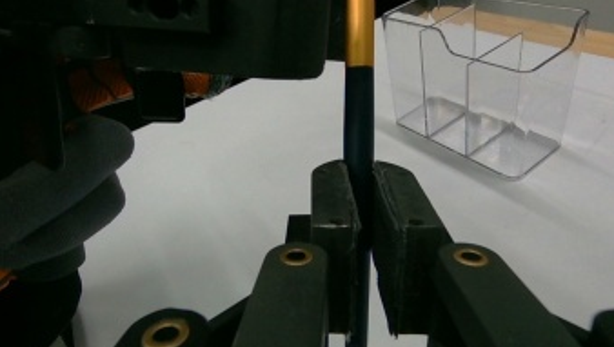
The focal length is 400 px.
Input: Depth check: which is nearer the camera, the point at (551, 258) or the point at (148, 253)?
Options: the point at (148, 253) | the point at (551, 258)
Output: the point at (551, 258)
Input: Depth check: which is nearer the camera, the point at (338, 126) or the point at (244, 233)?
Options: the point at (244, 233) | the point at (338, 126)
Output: the point at (244, 233)
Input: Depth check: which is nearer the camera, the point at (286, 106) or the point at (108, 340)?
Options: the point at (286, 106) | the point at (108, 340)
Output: the point at (108, 340)
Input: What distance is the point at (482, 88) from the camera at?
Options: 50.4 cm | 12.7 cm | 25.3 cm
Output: 25.3 cm
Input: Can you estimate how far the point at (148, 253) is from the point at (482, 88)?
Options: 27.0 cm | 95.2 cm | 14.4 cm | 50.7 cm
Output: 27.0 cm
